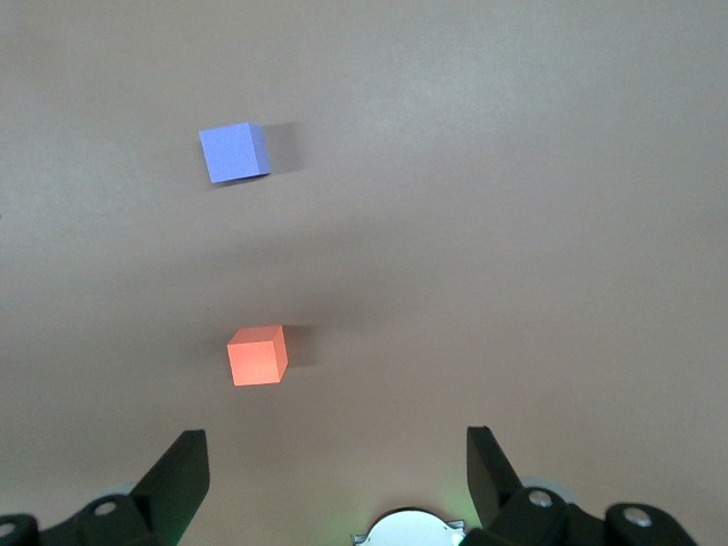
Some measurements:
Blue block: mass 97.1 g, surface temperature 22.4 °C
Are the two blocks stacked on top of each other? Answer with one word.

No

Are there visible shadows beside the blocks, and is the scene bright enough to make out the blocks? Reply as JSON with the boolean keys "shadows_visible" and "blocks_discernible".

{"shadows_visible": true, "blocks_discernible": true}

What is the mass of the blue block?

97.1 g

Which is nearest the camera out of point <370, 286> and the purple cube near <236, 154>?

The purple cube near <236, 154>.

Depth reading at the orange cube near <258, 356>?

57.9cm.

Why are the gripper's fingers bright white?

The gripper's fingers are actually black, not white.

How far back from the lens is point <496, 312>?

61.8cm.

